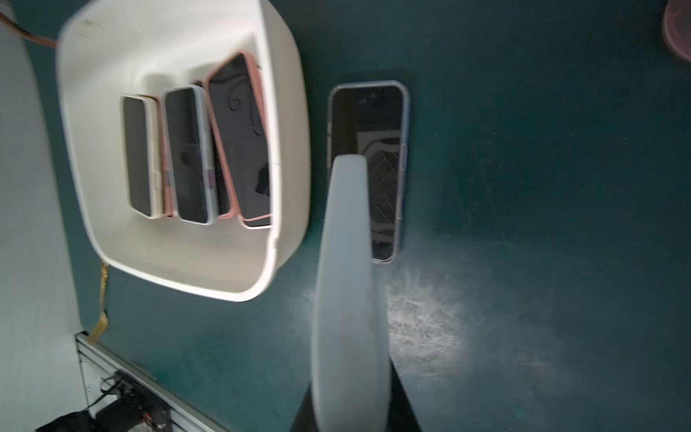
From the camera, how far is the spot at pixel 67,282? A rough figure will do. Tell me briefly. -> Approximately 66cm.
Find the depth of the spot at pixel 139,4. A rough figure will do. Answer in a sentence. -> I'd estimate 31cm.
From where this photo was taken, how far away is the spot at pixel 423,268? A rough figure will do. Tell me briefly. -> Close to 24cm.
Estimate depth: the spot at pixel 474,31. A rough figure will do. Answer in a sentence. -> It's about 20cm away.
